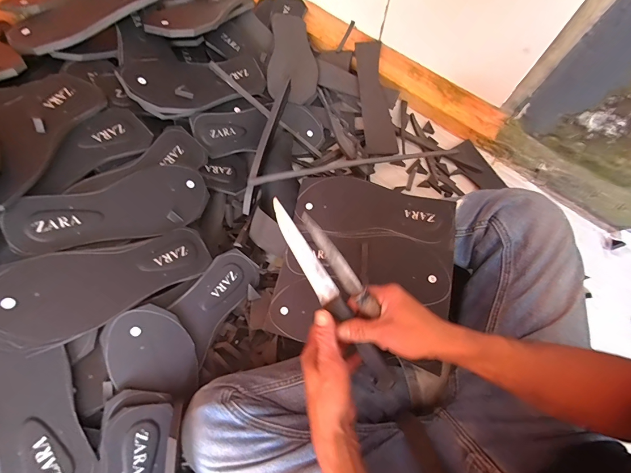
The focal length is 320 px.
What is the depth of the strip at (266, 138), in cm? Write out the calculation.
Edge pixels: (288, 79), (243, 213)
True size across the view ≈ 24.3 cm
Size in the image = √((288 - 243)² + (213 - 79)²) = 141 px
Depth = focal length × true size / size in the image = 320 × 24.3 / 141 = 55.1 cm
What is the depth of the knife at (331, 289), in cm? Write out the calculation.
Edge pixels: (272, 203), (388, 388)
True size across the view ≈ 26.1 cm
Size in the image = √((388 - 272)² + (388 - 203)²) = 218 px
Depth = focal length × true size / size in the image = 320 × 26.1 / 218 = 38.3 cm
